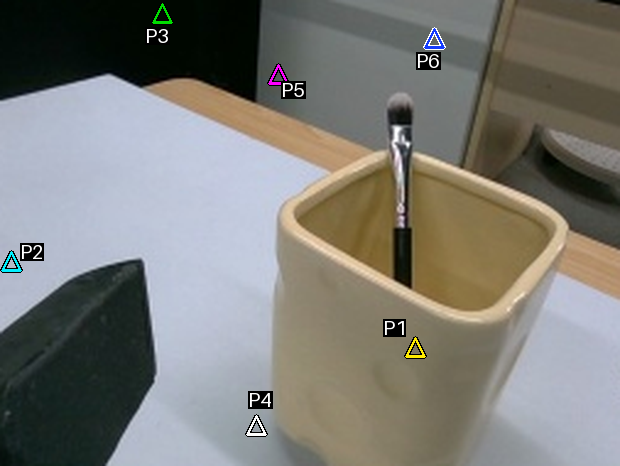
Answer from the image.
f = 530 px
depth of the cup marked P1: 14.8 centimetres
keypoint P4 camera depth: 23.3 centimetres
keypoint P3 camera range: 140.5 centimetres
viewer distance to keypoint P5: 180.1 centimetres
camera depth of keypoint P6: 138.8 centimetres
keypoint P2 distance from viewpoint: 31.7 centimetres
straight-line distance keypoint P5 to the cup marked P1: 175.0 centimetres
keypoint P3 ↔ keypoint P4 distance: 138.3 centimetres
